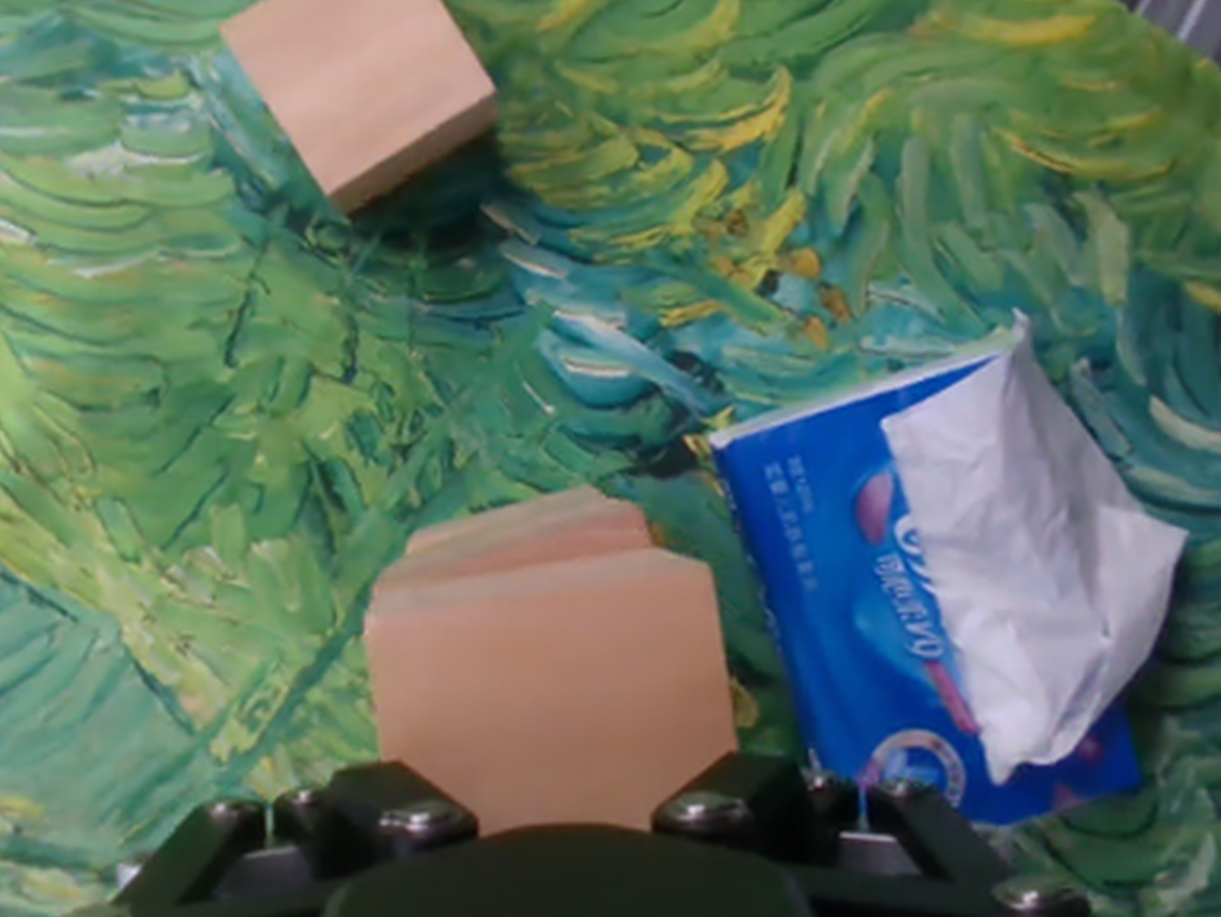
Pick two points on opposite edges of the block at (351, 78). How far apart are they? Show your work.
Physical span ≈ 5.9 cm
Endpoints: (279, 123), (449, 18)
Apparent span = √((449 - 279)² + (123 - 18)²) = 200 px
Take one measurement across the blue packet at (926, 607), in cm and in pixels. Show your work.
Physical span ≈ 14.0 cm
Endpoints: (858, 393), (995, 822)
Apparent span = √((995 - 858)² + (822 - 393)²) = 450 px
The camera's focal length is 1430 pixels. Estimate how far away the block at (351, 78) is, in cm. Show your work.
Depth = focal length × physical span / apparent span = 1430 × 5.9 / 200 = 42.2 cm
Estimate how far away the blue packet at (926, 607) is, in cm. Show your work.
Depth = focal length × physical span / apparent span = 1430 × 14.0 / 450 = 44.5 cm
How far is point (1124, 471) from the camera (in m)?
0.50
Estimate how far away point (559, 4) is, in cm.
48.6
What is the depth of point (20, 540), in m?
0.47
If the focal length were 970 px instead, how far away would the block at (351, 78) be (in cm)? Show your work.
Depth = focal length × physical span / apparent span = 970 × 5.9 / 200 = 28.6 cm
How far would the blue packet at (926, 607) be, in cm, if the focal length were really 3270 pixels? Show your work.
Depth = focal length × physical span / apparent span = 3270 × 14.0 / 450 = 101.7 cm
